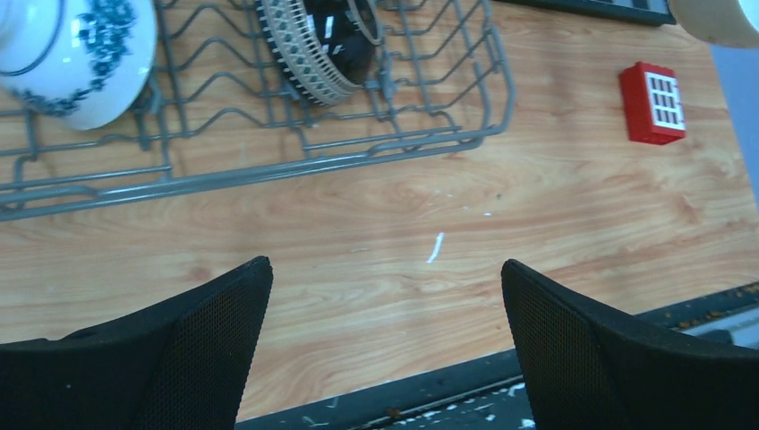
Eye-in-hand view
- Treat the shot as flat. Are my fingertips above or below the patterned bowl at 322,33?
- Below
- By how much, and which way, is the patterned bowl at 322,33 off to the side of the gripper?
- Left: 4.7 cm
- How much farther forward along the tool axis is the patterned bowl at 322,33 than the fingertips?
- 18.9 cm
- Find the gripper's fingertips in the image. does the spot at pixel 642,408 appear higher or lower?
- Lower
